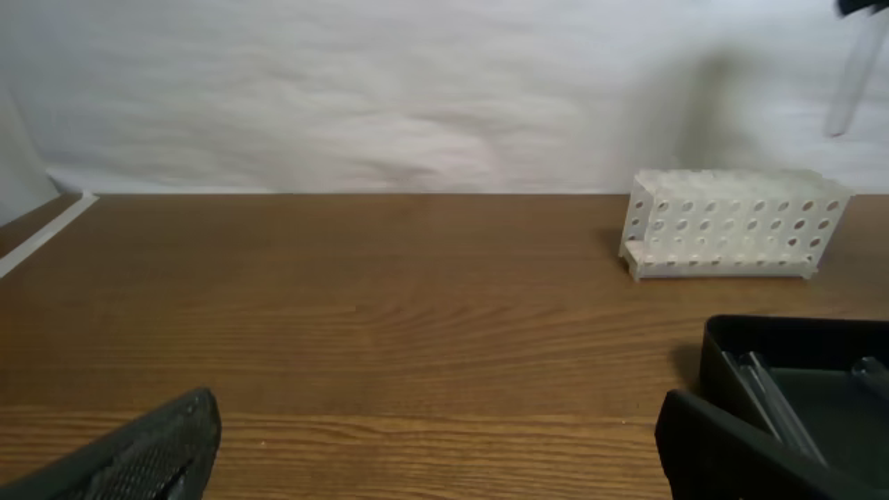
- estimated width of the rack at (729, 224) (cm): 10.3
